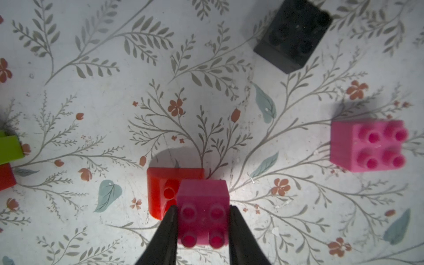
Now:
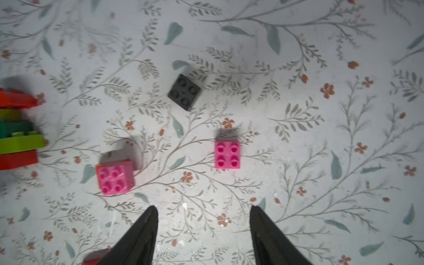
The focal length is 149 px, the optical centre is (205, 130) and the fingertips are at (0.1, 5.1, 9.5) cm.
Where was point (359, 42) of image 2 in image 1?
out of view
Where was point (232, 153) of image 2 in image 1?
[394, 142]
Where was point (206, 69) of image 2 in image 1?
out of view
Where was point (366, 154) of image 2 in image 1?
out of view
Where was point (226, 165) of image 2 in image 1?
[380, 164]
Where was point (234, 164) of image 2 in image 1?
[398, 162]
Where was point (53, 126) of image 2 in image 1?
[35, 120]
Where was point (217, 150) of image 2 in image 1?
[367, 139]
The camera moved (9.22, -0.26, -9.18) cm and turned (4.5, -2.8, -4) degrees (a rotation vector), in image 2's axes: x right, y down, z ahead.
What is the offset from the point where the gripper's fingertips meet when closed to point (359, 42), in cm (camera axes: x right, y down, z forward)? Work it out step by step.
Match in image 1: out of view, so can't triangulate
Depth ≈ 18.1 cm
Right of the camera ≈ 18.8 cm
Down from the camera ≈ -10.0 cm
From the fingertips = (right, down, depth) − fingertips = (18.8, -10.0, 18.1) − (0.1, 5.1, 9.5) = (18.7, -15.1, 8.6) cm
Would closing now pinch that exact spot? no
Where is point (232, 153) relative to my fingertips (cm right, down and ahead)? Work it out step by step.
Match in image 1: (394, 142)
Lens distortion: small
Without the rotation = (394, 142) rotated by (-4.5, 2.8, 4) degrees = (415, 170)
Parallax in x = 415 − 232 = 183 px
Pixels from centre = 415 − 205 = 210 px
Depth = (focal length × move right − pixels from centre × move ahead) / parallax = (149 × 9.22 − 210 × (-9.18)) / 183 = (1373.78 − (-1927.8)) / 183 = 3301.58 / 183 = 18.0 cm
Right of the camera ≈ 3.3 cm
Down from the camera ≈ 2.6 cm
From the fingertips = (right, down, depth) − fingertips = (3.3, 2.6, 18.0) − (0.1, 5.1, 9.5) = (3.2, -2.5, 8.5) cm
Would closing now pinch that exact spot? no
